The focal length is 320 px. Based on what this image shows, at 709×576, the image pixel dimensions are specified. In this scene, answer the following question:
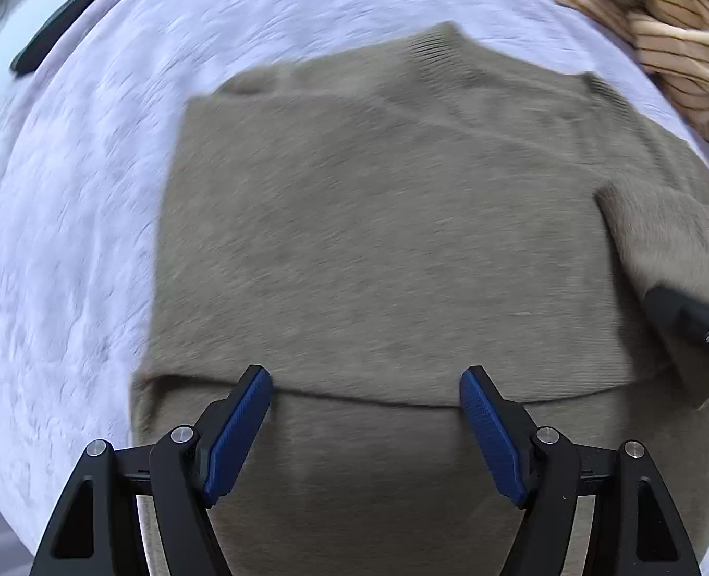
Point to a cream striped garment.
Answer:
[675,34]

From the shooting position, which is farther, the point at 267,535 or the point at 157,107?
the point at 157,107

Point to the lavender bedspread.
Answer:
[65, 222]

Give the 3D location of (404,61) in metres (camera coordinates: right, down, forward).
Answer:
(0.033, -0.154, 0.179)

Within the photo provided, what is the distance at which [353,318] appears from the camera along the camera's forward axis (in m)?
0.148

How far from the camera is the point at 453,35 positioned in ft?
0.617

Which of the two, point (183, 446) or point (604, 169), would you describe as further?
point (604, 169)

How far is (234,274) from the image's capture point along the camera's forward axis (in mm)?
152

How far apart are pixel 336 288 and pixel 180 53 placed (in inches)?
9.42

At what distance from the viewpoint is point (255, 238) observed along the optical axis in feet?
0.511

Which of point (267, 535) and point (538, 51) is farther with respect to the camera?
point (538, 51)

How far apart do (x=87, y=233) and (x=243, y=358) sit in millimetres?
148

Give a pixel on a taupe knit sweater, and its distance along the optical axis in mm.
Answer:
(373, 222), 157 mm

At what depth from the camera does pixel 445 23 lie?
177 millimetres

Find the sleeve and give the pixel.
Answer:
(686, 237)

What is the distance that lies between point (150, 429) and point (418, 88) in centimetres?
25.7

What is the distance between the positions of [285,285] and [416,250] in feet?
0.213

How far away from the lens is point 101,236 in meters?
0.157

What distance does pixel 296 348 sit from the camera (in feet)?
0.477

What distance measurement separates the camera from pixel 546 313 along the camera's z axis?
0.147m

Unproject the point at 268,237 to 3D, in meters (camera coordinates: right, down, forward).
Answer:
(-0.043, -0.025, 0.156)
